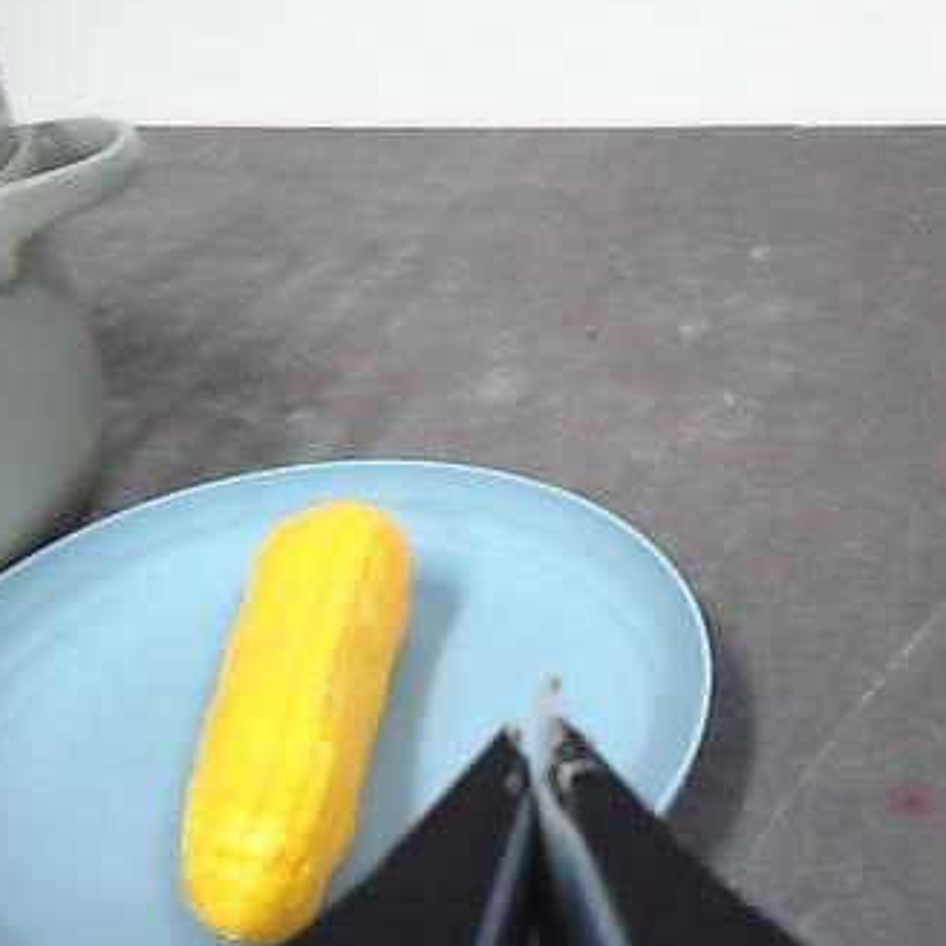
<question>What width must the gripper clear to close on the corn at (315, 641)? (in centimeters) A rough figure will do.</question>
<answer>4 cm</answer>
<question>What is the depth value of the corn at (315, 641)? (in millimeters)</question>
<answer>297 mm</answer>
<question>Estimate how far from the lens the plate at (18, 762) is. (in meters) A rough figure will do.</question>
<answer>0.32 m</answer>
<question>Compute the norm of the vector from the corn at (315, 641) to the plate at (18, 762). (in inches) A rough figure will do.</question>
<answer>3 in</answer>
